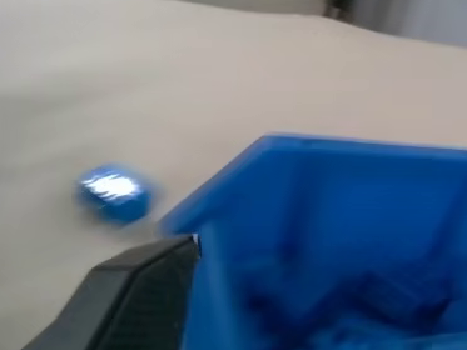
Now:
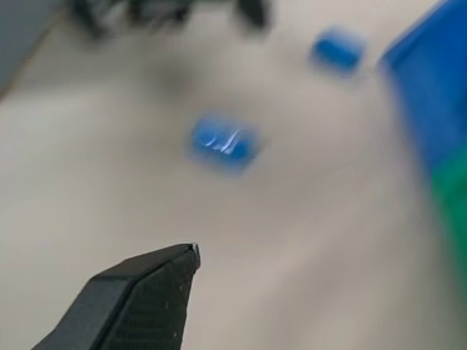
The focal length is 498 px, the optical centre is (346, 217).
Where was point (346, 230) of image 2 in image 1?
out of view
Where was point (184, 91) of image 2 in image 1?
out of view
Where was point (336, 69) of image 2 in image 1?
[113, 219]
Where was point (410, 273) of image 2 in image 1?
out of view
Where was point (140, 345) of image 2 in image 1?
on the gripper
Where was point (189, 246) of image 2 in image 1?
on the gripper
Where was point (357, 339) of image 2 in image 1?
out of view
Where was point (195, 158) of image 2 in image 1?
out of view
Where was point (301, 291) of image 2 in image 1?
out of view
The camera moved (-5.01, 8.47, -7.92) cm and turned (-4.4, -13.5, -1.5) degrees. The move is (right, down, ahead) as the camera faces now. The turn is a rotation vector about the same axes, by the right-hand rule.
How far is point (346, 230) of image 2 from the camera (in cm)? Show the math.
In image 1: out of view, so can't triangulate
Depth by eye: about 23.8 cm
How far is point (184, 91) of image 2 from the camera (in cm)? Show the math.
In image 1: out of view, so can't triangulate
Depth by eye: about 30.8 cm
